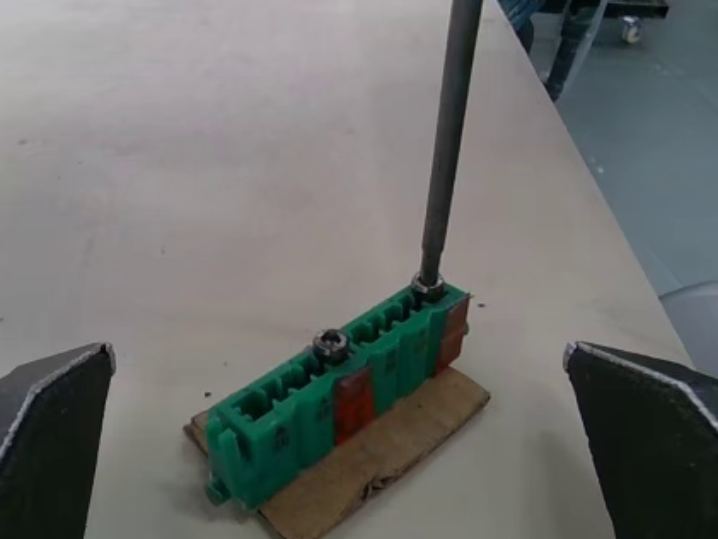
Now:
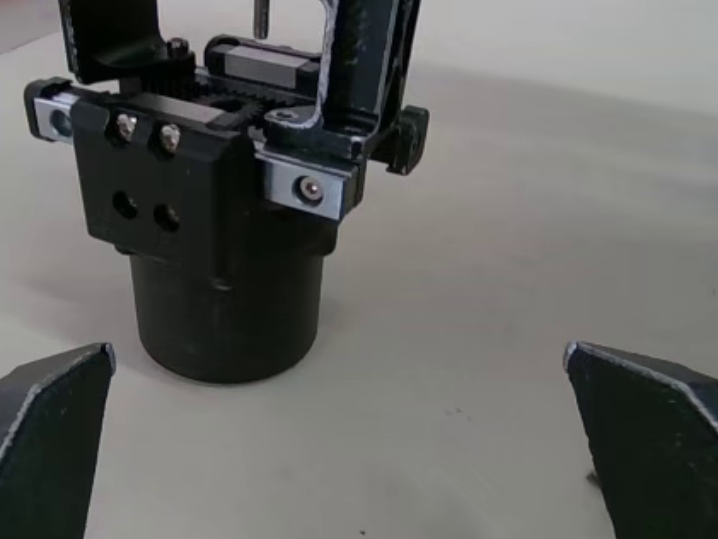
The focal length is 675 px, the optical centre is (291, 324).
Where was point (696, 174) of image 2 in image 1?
[336, 5]
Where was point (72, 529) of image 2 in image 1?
on the gripper
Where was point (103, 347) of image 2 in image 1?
on the gripper
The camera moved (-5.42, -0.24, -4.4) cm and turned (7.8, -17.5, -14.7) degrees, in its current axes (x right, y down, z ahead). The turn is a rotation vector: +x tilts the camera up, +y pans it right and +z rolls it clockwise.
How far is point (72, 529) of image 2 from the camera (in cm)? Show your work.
Match in image 1: it moves with the camera, so can't triangulate
Depth by eye: about 8.4 cm
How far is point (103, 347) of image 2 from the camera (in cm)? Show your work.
Match in image 1: it moves with the camera, so can't triangulate
Depth by eye: about 10.2 cm
